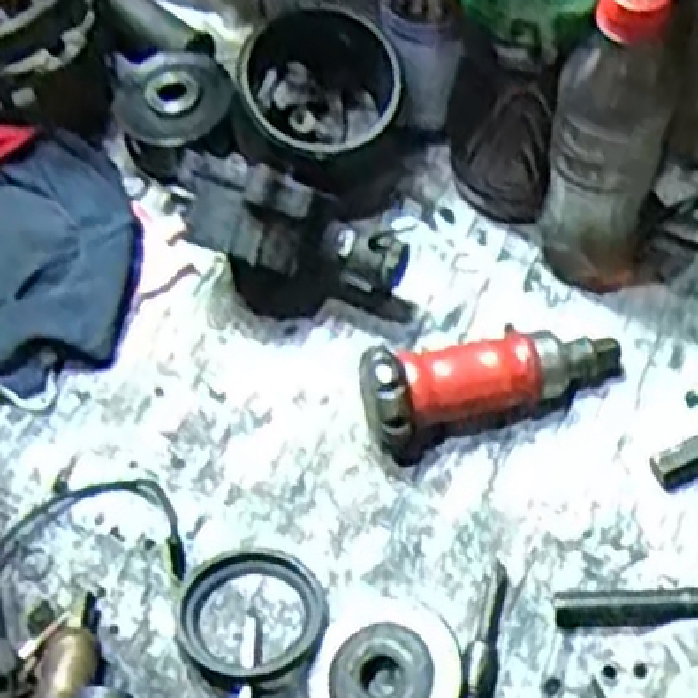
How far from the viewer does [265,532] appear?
620 millimetres

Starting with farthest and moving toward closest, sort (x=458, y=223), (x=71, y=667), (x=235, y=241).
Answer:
(x=458, y=223) > (x=235, y=241) > (x=71, y=667)

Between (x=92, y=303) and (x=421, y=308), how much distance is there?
17.7 centimetres

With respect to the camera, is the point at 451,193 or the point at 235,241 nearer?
the point at 235,241

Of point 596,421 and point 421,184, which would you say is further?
point 421,184

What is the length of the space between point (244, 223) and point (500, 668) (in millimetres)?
251

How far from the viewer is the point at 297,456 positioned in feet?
2.11

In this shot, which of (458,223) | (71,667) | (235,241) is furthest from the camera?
(458,223)

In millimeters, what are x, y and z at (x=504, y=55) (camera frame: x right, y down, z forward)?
(77, -144, 620)

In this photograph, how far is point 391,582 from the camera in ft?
1.98

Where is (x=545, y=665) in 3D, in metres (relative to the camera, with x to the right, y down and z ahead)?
(0.092, 0.148, 0.577)

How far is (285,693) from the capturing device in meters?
0.57

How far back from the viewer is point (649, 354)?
66.7cm

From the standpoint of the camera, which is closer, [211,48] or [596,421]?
[596,421]

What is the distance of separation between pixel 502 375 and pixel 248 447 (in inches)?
5.39

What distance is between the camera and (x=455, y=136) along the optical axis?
0.70 meters

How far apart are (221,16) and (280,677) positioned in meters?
0.43

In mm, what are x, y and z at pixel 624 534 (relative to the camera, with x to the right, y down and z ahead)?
(136, 92, 611)

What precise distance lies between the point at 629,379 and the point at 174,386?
0.791 feet

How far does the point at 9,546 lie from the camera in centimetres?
61.4

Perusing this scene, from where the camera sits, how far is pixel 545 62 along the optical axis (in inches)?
23.87

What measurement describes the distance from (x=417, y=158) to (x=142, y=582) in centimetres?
29.6

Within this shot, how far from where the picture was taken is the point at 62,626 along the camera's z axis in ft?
1.93
